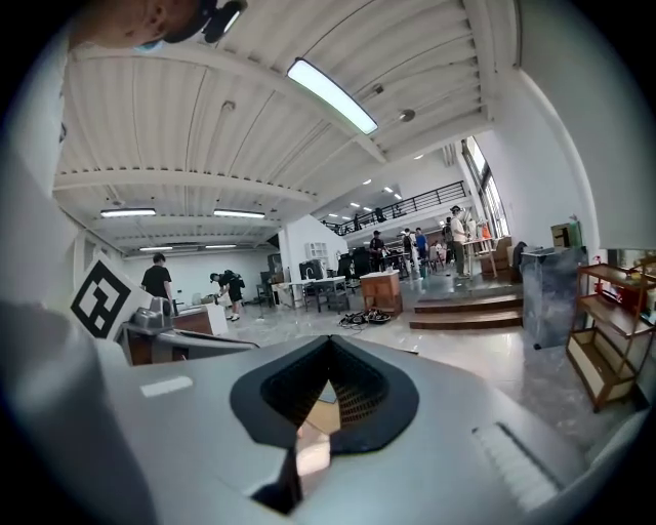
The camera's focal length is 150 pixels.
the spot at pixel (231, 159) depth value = 6.1 feet.
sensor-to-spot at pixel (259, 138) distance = 5.5 feet.
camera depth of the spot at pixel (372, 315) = 7.8 feet.
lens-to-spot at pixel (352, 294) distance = 11.8 feet.
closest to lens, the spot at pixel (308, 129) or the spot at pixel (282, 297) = The spot at pixel (308, 129).
